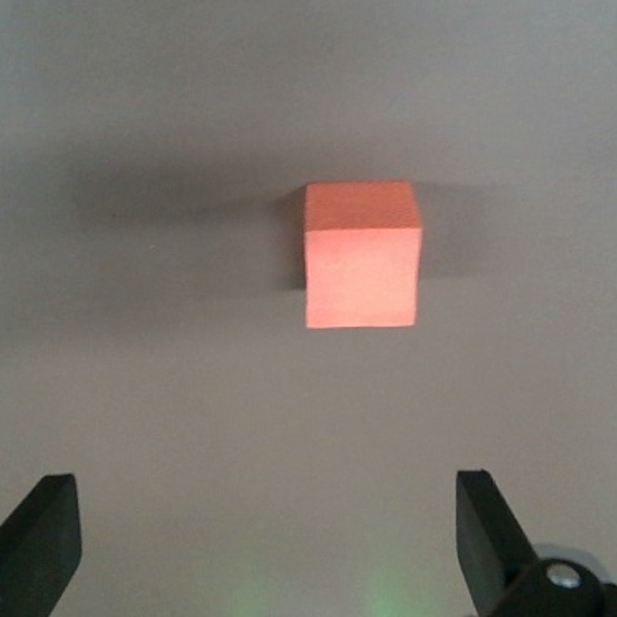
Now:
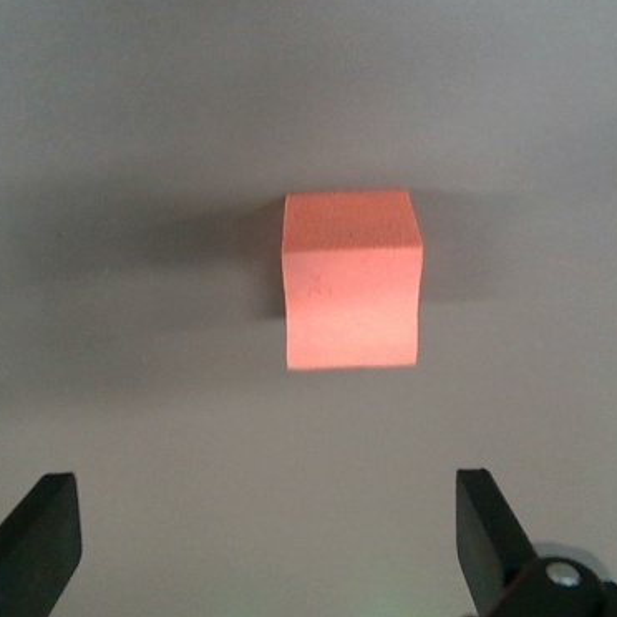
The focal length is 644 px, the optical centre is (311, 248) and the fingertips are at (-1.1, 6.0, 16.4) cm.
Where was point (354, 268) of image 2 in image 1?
[364, 243]
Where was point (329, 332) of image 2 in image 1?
[342, 299]
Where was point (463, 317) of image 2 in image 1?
[457, 291]
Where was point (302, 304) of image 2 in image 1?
[320, 274]
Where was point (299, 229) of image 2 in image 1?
[318, 211]
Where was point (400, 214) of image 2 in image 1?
[403, 202]
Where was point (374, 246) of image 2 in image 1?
[381, 226]
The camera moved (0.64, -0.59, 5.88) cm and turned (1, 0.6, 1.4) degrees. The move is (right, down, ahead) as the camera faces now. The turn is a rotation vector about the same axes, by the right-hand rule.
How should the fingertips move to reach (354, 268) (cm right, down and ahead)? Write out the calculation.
Same point in image 1: (364, 243)
Lens distortion: small
Corrected for the turn = (364, 243) rotated by (-1, -0.6, -1.4) degrees = (357, 253)
Shift in y = 253 - 268 = -15 px
Pixels from centre = 253 - 248 = 5 px
Depth = (focal length * move down - pixels from centre * move ahead) / shift = (644 * (-0.59) - 5 * 5.88) / (-15) = (-379.96 - 29.4) / (-15) = -409.36 / (-15) = 27.3 cm
Right of the camera = (x - centre x) * depth / focal length = (354 - 311) * 27.3 / 644 = 1.8 cm
Down from the camera = (y - centre y) * depth / focal length = (268 - 248) * 27.3 / 644 = 0.8 cm
From the fingertips = (right, down, depth) - fingertips = (1.8, 0.8, 27.3) - (-1.1, 6.0, 16.4) = (2.9, -5.2, 10.9) cm
Between the fingers? no
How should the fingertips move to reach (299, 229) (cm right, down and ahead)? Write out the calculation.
Same point in image 1: (318, 211)
Lens distortion: small, but the point shifts too little to triangulate reliably
Depth by eye: about 28.5 cm
Right of the camera = (x - centre x) * depth / focal length = (299 - 311) * 28.5 / 644 = -0.5 cm
Down from the camera = (y - centre y) * depth / focal length = (229 - 248) * 28.5 / 644 = -0.8 cm
From the fingertips = (right, down, depth) - fingertips = (-0.5, -0.8, 28.5) - (-1.1, 6.0, 16.4) = (0.6, -6.8, 12.1) cm
Between the fingers? no
